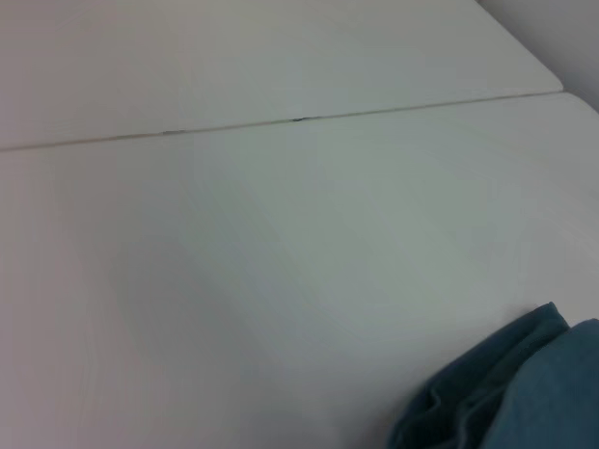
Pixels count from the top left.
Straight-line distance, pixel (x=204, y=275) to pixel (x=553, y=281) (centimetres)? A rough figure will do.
Looks like 27 cm.
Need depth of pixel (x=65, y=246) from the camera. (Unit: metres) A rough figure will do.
The depth is 0.28 m.
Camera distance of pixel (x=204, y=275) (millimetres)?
Pixel (x=204, y=275) sits about 299 mm away.
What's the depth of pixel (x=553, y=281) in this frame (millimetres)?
About 432 mm.
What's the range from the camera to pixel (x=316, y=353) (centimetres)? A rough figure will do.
It's roughly 30 cm from the lens.
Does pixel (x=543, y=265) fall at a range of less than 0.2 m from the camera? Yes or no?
No
